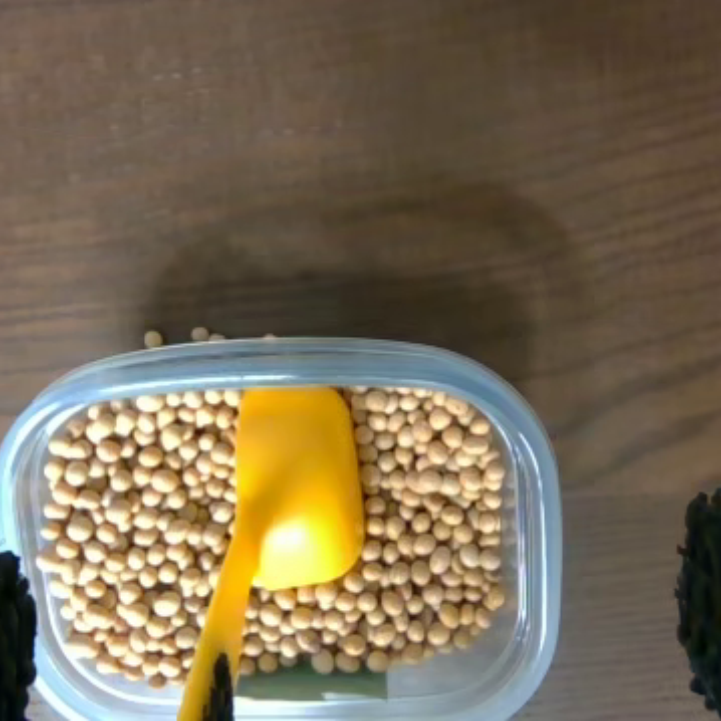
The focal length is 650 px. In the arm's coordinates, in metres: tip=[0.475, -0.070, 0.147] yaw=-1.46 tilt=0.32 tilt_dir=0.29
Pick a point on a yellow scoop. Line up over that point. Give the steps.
Yellow scoop: at (294, 499)
Spot straight below the gripper: (352, 432)
Error right in the image ≈ -0.016 m
Error up in the image ≈ -0.014 m
Image right, in the arm's axes = (cos(yaw), sin(yaw)) = (cos(-1.46), sin(-1.46)) = (0.111, -0.994)
Image up, in the arm's axes = (-sin(yaw), cos(yaw)) = (0.994, 0.111)
Move = error right × image right + error up × image up = -0.016 × (0.111, -0.994) + (-0.014) × (0.994, 0.111) = (-0.016, 0.014) m
Goal = tip + move = (0.475, -0.070) + (-0.016, 0.014) = (0.459, -0.056) m
Distance to move = √((-0.016)² + 0.014²) = 0.021 m
Lined up already (within 0.02 m)? 0.021 ≥ 0.02, so no
